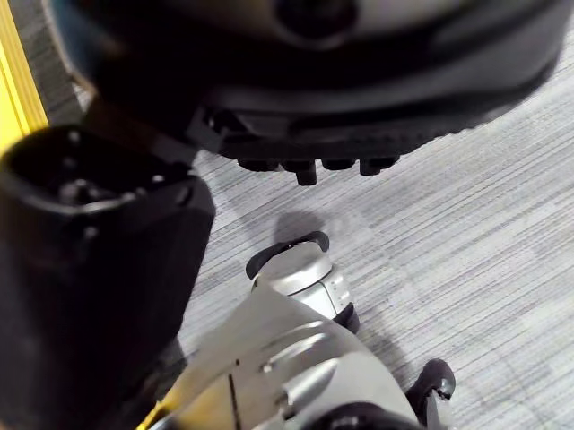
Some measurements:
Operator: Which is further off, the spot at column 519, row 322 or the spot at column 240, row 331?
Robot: Of the pair the spot at column 519, row 322 and the spot at column 240, row 331, the one farther out is the spot at column 519, row 322.
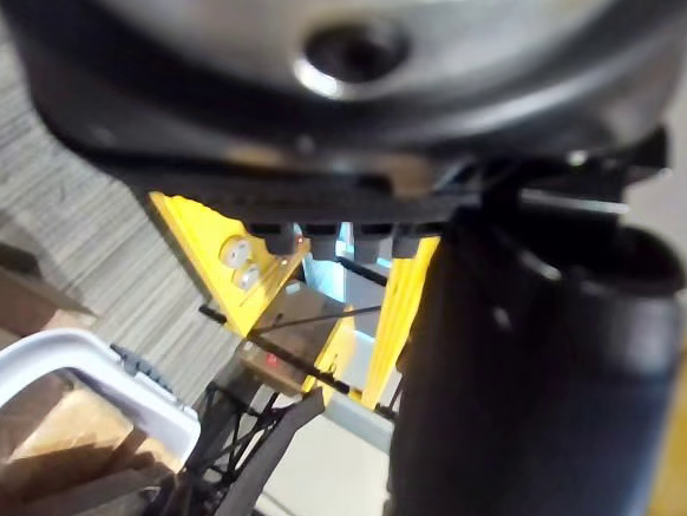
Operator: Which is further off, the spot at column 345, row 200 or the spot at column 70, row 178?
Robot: Of the pair the spot at column 345, row 200 and the spot at column 70, row 178, the one farther out is the spot at column 70, row 178.
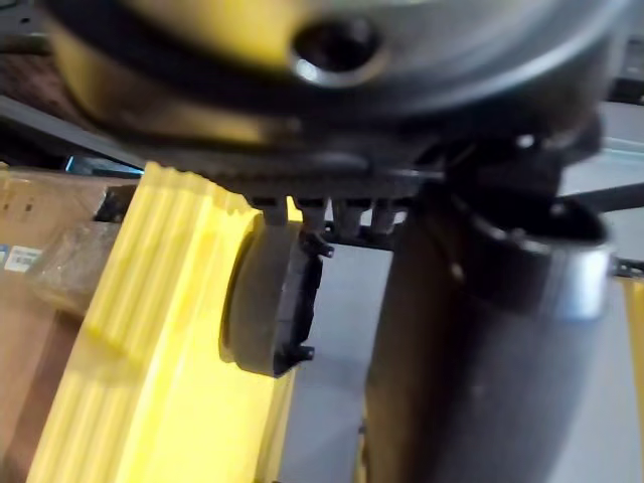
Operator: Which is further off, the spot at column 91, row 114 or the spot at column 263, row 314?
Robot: Of the pair the spot at column 91, row 114 and the spot at column 263, row 314, the one farther out is the spot at column 263, row 314.
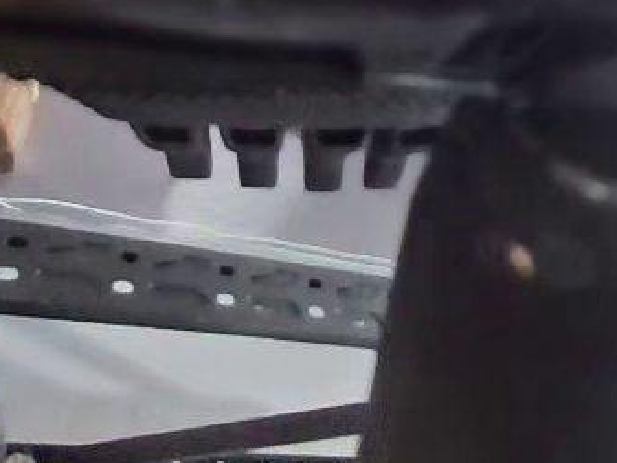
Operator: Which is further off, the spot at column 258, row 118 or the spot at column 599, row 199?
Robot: Of the pair the spot at column 258, row 118 and the spot at column 599, row 199, the one farther out is the spot at column 258, row 118.
